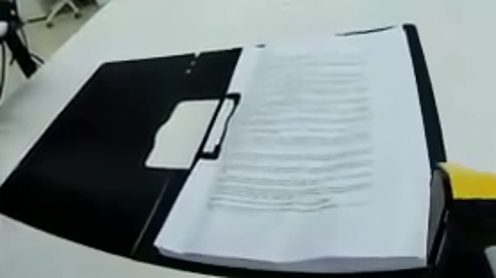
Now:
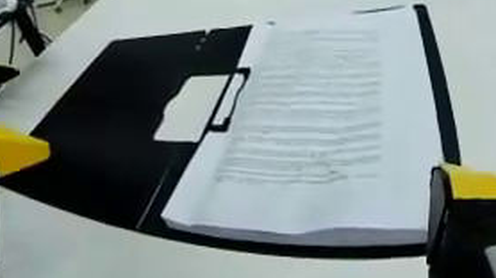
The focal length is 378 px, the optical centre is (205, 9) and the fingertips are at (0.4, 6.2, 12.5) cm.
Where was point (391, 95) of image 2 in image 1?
[381, 120]
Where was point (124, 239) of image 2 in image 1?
[117, 266]
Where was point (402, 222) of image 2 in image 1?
[392, 250]
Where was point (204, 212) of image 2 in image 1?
[196, 241]
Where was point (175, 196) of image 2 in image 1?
[168, 224]
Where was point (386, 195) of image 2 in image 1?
[376, 222]
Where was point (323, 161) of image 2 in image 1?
[314, 189]
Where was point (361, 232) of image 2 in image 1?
[352, 260]
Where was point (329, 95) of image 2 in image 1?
[319, 121]
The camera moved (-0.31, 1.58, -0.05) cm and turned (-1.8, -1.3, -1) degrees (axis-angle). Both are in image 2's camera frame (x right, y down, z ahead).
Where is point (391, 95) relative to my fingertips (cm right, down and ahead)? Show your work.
Same point in image 1: (381, 120)
Lens distortion: too large to triangulate
Depth ≈ 30.4 cm
Right of the camera ≈ 16.7 cm
Down from the camera ≈ 7.7 cm
From the fingertips = (right, down, depth) − fingertips = (16.7, 7.7, 30.4) − (0.4, 6.2, 12.5) = (16.3, 1.5, 17.9) cm
Between the fingers? no
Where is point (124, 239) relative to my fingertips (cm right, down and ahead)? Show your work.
Same point in image 1: (117, 266)
Lens distortion: too large to triangulate
Depth ≈ 27.0 cm
Right of the camera ≈ -6.8 cm
Down from the camera ≈ 19.3 cm
From the fingertips = (right, down, depth) − fingertips = (-6.8, 19.3, 27.0) − (0.4, 6.2, 12.5) = (-7.2, 13.1, 14.5) cm
Between the fingers? no
